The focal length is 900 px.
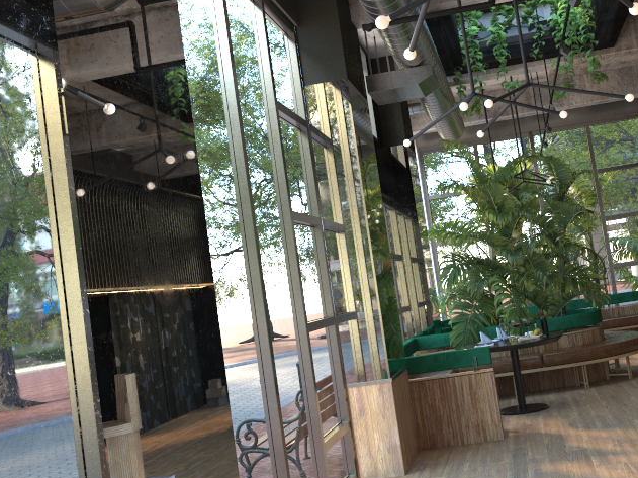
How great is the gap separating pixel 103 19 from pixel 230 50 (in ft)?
9.01

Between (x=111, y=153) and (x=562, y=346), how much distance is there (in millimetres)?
8880

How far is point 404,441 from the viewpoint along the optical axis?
749cm

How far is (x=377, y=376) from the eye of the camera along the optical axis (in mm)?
7306

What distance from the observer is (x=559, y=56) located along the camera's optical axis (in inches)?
300

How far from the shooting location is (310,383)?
251 inches

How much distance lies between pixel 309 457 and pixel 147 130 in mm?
3661

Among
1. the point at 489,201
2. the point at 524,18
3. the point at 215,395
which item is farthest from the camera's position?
the point at 489,201

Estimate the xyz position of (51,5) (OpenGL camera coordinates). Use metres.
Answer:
(-0.74, 0.65, -2.55)

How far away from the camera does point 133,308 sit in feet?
9.09

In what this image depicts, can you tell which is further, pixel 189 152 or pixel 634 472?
pixel 634 472

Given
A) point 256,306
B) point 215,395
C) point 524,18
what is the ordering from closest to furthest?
point 215,395 < point 256,306 < point 524,18

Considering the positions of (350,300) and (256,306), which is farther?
(350,300)

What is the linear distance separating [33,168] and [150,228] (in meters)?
0.52

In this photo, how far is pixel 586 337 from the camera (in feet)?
35.4

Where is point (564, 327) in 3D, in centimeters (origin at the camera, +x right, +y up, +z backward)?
(299, -109, -1076)

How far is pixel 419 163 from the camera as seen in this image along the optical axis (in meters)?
15.4

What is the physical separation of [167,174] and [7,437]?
1054 millimetres

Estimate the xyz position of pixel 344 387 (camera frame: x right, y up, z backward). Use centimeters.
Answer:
(21, -120, -732)

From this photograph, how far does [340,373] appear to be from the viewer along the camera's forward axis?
731cm

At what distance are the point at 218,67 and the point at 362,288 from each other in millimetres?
2553

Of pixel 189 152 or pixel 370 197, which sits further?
pixel 370 197

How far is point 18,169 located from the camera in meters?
2.55
